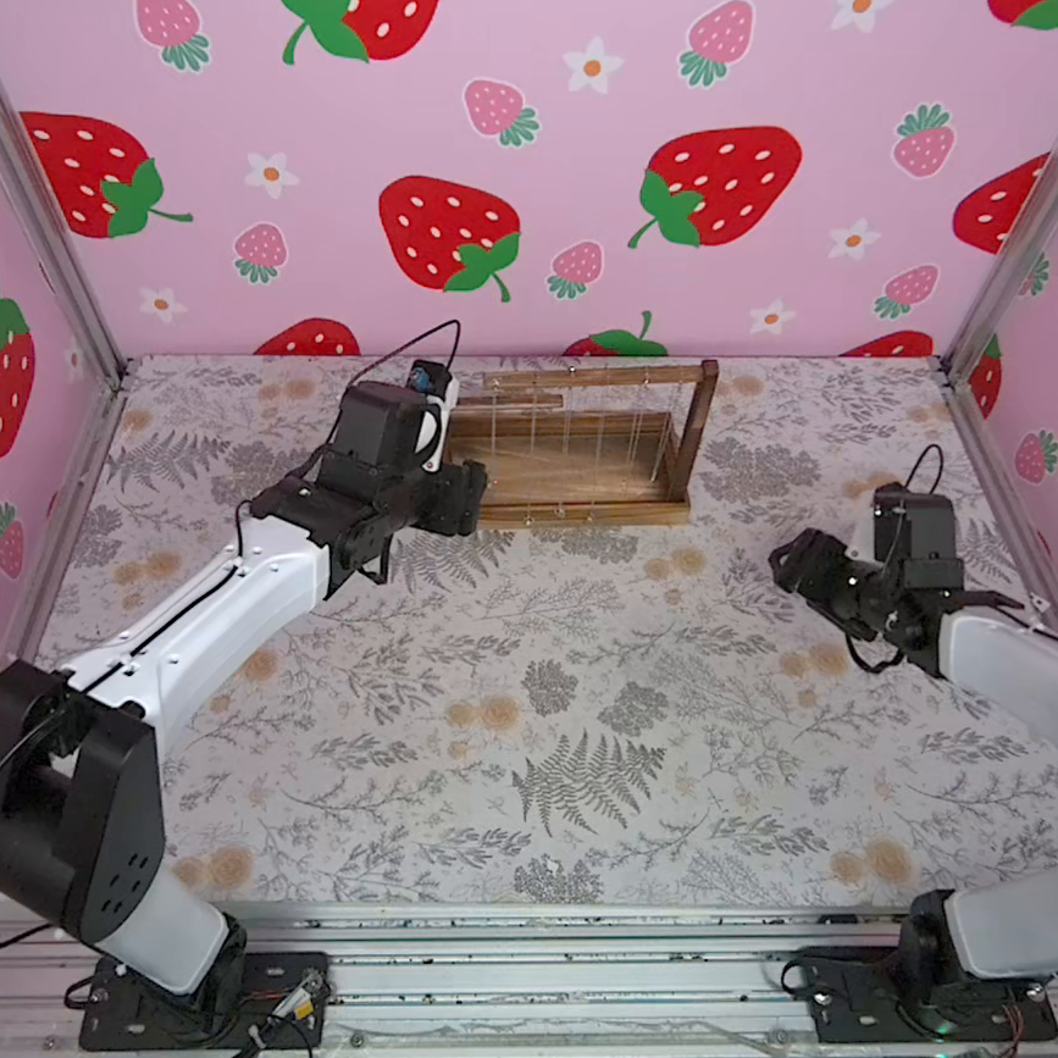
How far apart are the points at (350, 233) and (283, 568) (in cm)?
65.4
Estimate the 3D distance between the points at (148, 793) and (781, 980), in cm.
57.9
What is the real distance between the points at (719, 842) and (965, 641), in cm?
33.1
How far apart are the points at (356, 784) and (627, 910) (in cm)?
28.1
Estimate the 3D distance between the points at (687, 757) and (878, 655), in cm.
24.6
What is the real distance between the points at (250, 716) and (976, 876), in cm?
71.3
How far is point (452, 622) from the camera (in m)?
0.986
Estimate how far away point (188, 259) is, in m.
1.133
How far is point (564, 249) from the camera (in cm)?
114.2
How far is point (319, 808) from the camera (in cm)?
86.2
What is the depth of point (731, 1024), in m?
0.743
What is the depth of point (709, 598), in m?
1.008
